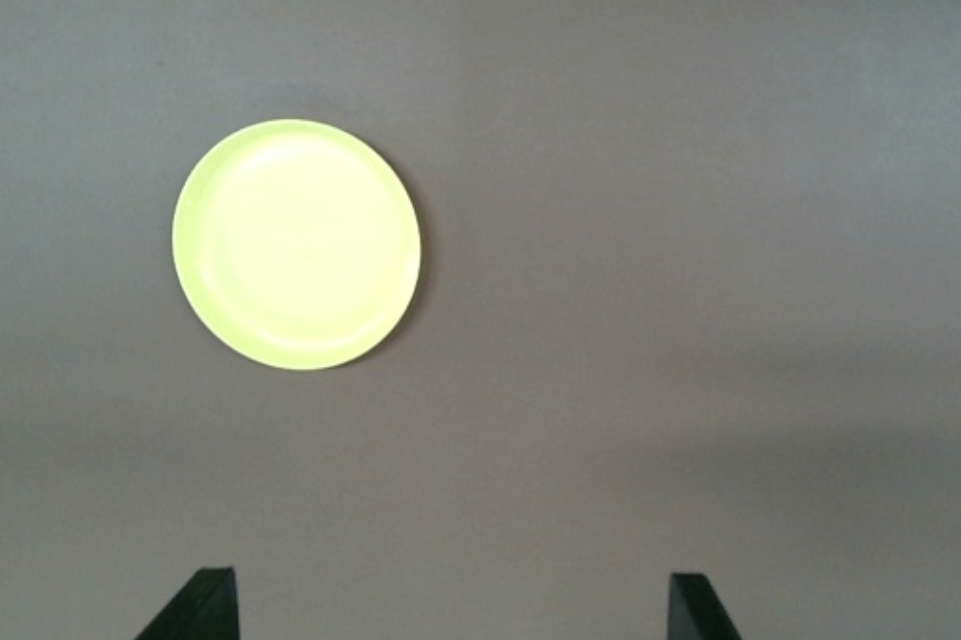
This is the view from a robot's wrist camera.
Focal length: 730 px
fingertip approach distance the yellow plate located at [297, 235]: 40.2 cm
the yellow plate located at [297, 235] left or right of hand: Left
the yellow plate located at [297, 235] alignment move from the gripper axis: 14.5 cm left / 8.1 cm up
